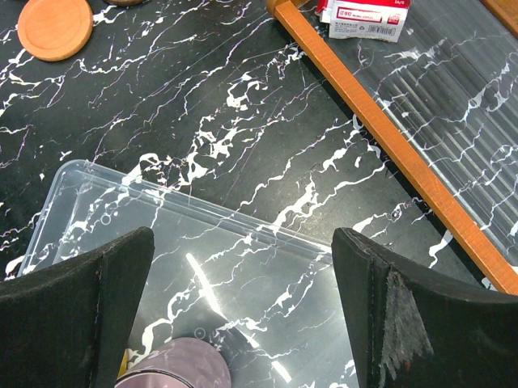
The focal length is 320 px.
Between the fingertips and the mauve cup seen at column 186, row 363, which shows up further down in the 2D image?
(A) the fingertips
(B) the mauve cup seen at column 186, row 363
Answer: (B) the mauve cup seen at column 186, row 363
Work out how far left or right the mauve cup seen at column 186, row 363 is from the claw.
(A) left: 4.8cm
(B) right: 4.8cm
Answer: (A) left: 4.8cm
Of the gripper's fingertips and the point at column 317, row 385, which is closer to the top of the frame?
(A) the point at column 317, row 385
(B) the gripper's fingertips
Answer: (B) the gripper's fingertips
